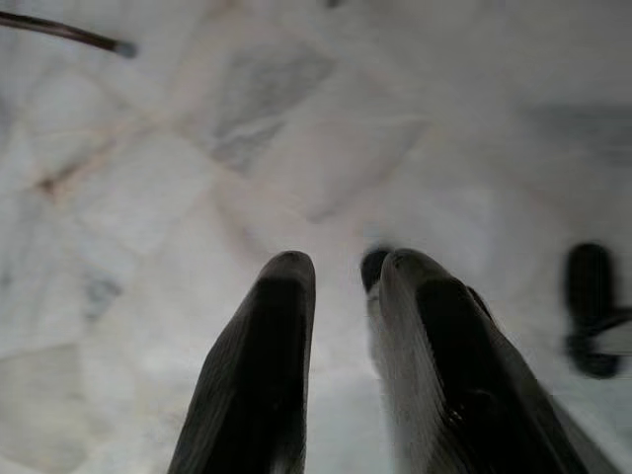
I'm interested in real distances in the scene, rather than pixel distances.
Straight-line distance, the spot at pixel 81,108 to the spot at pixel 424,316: 917mm.
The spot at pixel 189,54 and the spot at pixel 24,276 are 567mm apart.
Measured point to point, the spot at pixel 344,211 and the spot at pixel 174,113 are 383mm apart.
